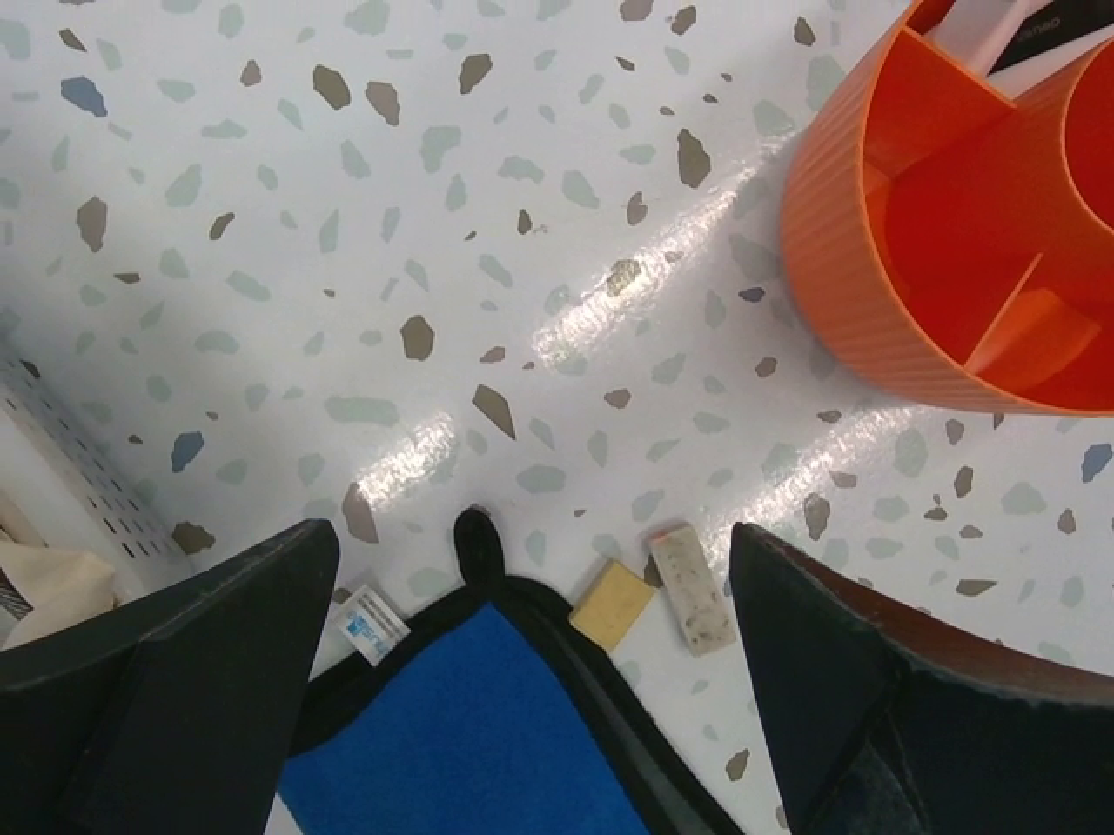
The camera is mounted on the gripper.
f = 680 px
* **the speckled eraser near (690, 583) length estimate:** 5 centimeters
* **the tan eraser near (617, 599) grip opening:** 2 centimeters
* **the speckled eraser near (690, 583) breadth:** 2 centimeters
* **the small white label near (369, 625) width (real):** 3 centimeters
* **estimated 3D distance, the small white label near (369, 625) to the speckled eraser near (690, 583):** 14 centimeters
